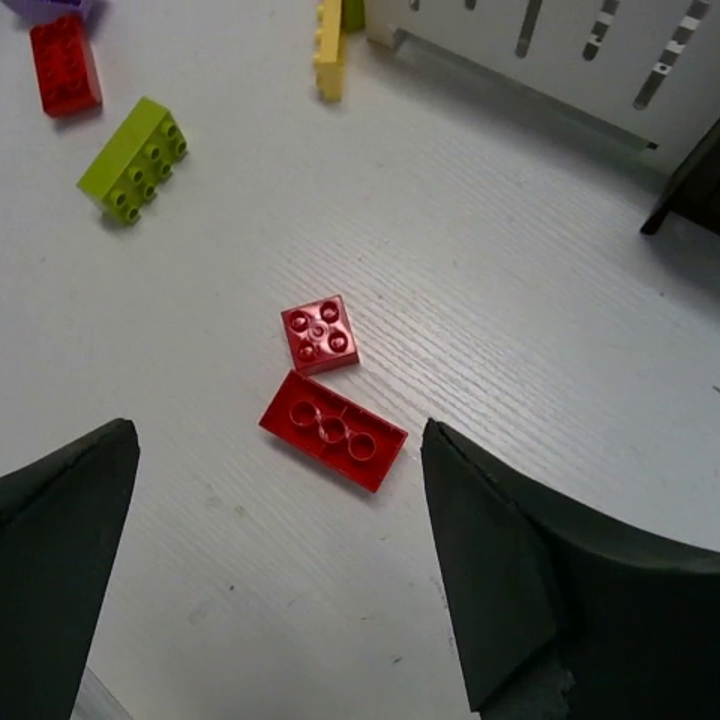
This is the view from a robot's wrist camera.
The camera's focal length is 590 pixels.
**Question:** If the arm adds an item to the right end of the row formed by the long yellow lego at pixel (x=330, y=41) and the lime green lego at pixel (x=138, y=158), which one does it go next to, the long yellow lego at pixel (x=330, y=41) or the lime green lego at pixel (x=138, y=158)?
**Answer:** The long yellow lego

**Question:** Does a push to the left in the image carry the lime green lego at pixel (x=138, y=158) toward or away from the long yellow lego at pixel (x=330, y=41)?
**Answer:** Away from

**Question:** A graduated filter darkens the photo progressively toward its bottom edge. Which of the lime green lego at pixel (x=138, y=158) or the long yellow lego at pixel (x=330, y=41) gets darkened more?
**Answer:** The lime green lego

